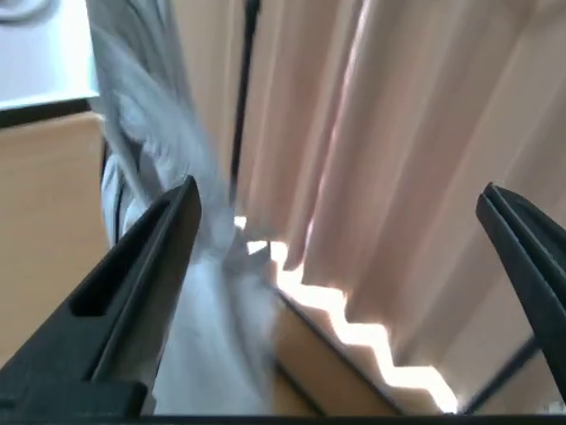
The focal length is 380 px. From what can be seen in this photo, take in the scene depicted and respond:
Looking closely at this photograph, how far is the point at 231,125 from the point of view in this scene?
113.4 cm

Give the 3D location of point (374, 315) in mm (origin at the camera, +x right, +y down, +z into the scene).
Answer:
(269, 303, 1105)

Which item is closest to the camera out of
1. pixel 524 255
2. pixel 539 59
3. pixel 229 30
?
pixel 524 255

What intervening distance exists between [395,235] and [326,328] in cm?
35.9

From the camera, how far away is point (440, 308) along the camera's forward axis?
962 millimetres

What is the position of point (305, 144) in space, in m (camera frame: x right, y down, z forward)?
(0.060, -0.172, 0.973)

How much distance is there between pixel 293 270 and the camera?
4.064ft

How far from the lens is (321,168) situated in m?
1.003

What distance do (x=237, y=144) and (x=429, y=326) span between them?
76.3 cm

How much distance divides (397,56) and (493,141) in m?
0.245

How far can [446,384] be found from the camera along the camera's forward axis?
1.011 metres

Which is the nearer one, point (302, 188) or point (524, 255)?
point (524, 255)

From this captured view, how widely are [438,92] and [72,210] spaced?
125.2cm

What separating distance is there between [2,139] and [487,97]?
1.806 meters

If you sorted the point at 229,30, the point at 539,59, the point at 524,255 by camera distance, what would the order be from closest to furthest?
the point at 524,255, the point at 539,59, the point at 229,30

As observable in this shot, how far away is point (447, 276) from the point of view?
35.59 inches

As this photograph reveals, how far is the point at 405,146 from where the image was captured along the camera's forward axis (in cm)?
81.9

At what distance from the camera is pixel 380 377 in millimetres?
1012

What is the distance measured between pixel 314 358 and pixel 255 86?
0.750m

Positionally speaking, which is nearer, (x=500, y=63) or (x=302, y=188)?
(x=500, y=63)

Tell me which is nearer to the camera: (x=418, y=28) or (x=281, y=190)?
(x=418, y=28)

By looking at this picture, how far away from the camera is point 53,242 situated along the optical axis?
1.282 meters

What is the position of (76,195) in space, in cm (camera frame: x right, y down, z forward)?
(-74.8, -6.2, 144.6)
